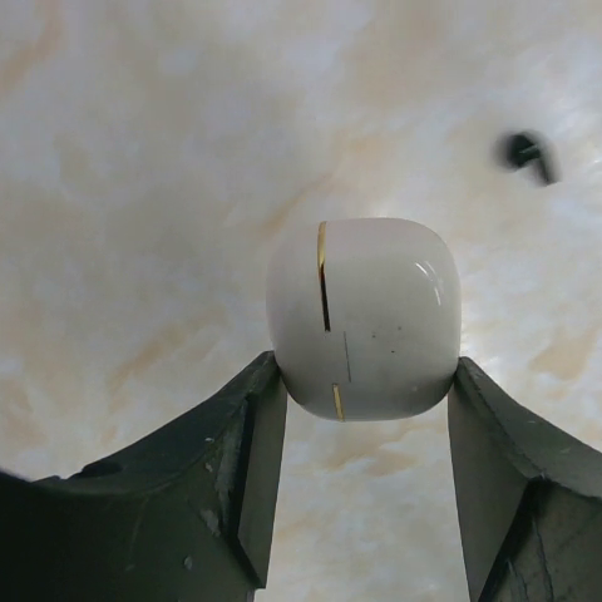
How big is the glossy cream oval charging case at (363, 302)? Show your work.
True size ≈ 4.8 cm
Edge pixels: (363, 218), (363, 419)
Size in pixels = 419 − 218 = 201 px
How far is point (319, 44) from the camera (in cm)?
25.1
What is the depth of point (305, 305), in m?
0.12
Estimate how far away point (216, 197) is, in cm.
26.2
